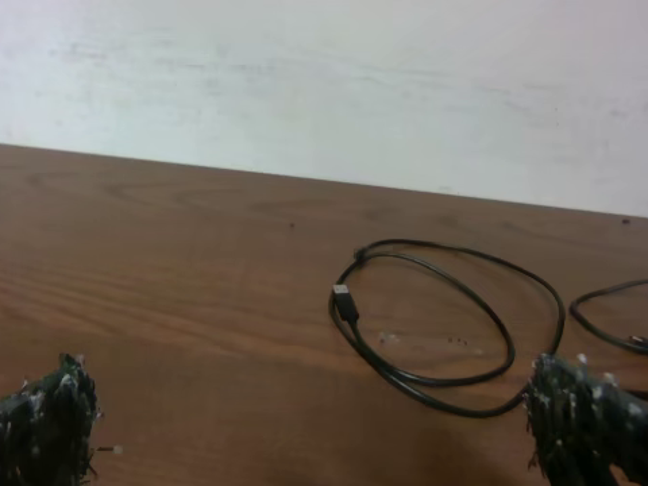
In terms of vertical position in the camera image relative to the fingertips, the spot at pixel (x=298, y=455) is further down.
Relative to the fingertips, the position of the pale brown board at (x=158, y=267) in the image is higher.
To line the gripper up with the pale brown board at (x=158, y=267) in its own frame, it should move 13.8 centimetres left and 12.4 centimetres down.
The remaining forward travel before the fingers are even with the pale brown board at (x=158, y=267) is 29.3 centimetres.
